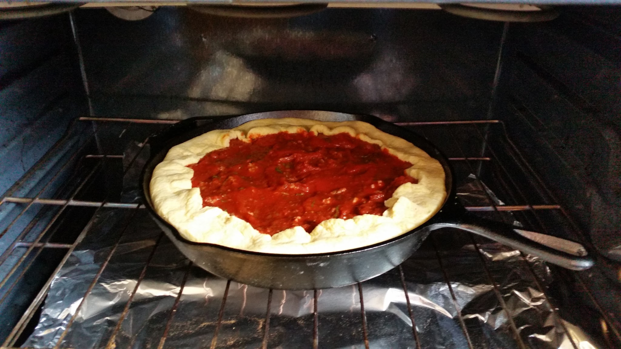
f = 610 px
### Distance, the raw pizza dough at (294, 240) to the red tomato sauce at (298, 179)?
10.4 centimeters

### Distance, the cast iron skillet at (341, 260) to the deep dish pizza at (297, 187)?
12.4 centimeters

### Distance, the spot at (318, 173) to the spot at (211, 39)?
19.3 centimeters

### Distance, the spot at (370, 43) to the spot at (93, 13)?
29.3 centimeters

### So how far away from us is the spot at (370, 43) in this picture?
65.6 centimeters

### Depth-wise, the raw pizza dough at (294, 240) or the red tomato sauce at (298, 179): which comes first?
the raw pizza dough

